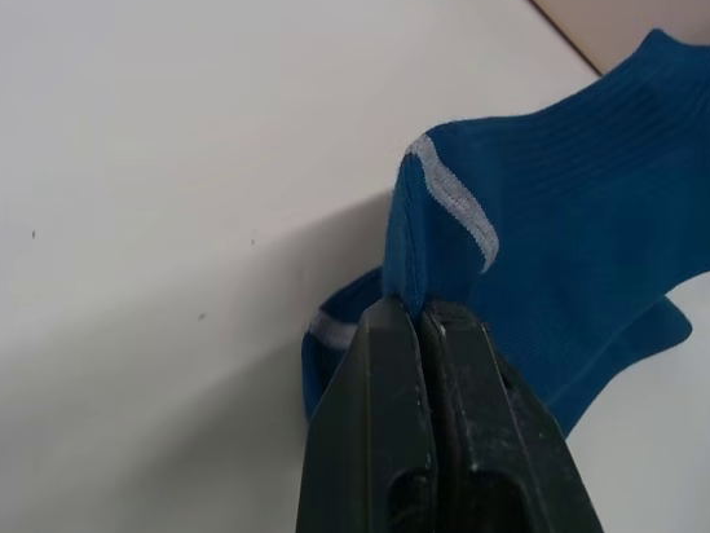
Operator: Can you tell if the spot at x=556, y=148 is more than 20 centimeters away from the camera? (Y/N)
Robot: N
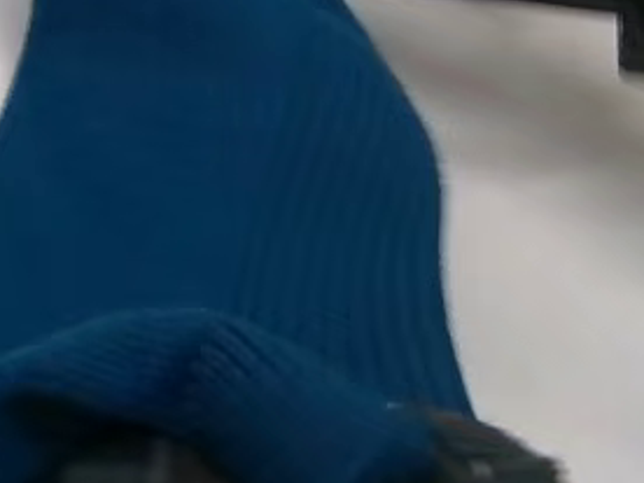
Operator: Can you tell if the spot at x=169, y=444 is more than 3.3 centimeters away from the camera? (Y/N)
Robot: Y
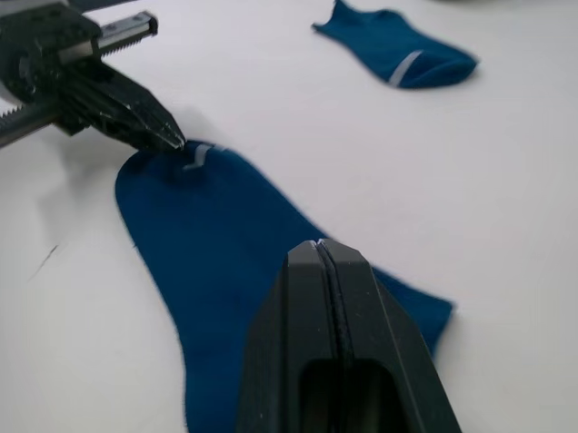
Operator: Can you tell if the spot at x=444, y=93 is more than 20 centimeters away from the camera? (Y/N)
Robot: Y
